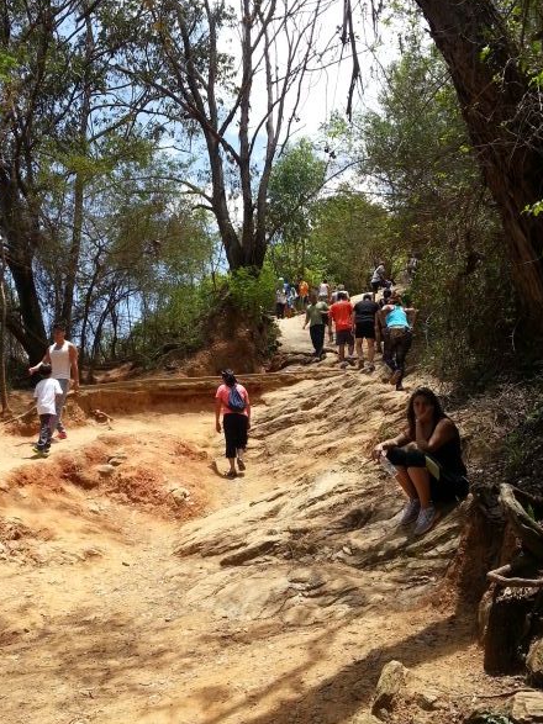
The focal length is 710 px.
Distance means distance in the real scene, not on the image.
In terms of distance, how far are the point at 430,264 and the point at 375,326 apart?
153 inches

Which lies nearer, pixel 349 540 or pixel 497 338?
pixel 349 540

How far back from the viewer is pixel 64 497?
8.78 metres

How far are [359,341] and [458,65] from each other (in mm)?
10114

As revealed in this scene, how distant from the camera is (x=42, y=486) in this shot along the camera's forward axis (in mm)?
8674

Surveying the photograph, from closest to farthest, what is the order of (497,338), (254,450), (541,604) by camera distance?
(541,604) → (497,338) → (254,450)

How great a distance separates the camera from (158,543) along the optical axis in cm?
841

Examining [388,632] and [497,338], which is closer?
[388,632]

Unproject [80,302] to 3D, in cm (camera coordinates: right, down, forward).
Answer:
(-552, -172, 2023)

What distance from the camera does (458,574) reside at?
14.8 feet

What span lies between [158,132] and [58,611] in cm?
1606

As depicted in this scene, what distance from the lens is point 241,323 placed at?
18865mm

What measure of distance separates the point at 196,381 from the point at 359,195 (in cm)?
539

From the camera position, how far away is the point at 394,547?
561 cm

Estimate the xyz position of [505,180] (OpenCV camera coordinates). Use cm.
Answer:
(163, -127, 498)

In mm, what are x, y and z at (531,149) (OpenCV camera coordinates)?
(1772, -1452, 4863)

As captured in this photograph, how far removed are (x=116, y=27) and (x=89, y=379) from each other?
30.1 feet

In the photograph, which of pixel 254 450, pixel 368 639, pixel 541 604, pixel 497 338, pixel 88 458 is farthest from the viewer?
pixel 254 450

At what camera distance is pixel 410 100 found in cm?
819

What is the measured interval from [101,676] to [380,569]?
217 cm

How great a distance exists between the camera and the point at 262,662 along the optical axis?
4.55 m

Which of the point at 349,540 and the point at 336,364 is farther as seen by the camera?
the point at 336,364

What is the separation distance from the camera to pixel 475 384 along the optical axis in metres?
8.07
